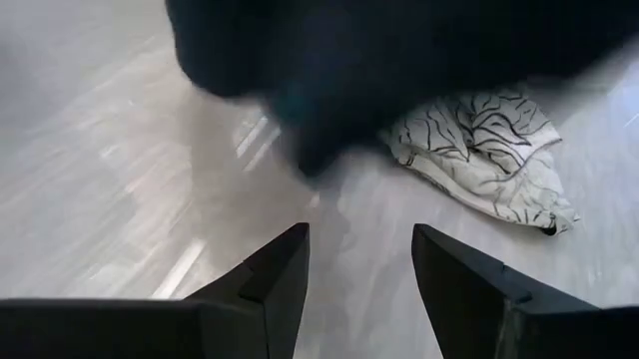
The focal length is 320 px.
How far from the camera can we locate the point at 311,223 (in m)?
0.17

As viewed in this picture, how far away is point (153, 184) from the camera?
0.518 ft

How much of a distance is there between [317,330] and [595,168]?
269 mm

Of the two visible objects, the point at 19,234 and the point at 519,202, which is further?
the point at 519,202

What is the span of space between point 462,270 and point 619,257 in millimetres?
218

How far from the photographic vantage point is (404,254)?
0.17 m

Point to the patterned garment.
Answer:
[489,150]

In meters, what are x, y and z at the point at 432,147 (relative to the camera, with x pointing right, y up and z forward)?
(0.067, 0.022, 0.196)

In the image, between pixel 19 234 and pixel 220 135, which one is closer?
pixel 19 234

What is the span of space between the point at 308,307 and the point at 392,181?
93 millimetres

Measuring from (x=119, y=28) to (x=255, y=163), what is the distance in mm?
136

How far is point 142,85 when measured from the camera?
190 millimetres

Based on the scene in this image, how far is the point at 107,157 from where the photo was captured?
0.524 feet

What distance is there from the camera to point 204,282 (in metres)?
0.14

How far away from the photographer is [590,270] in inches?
7.80

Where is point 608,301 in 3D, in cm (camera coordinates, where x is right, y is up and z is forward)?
(16.8, -7.0, 18.8)

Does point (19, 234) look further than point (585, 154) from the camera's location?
No

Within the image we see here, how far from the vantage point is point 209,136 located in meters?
0.18
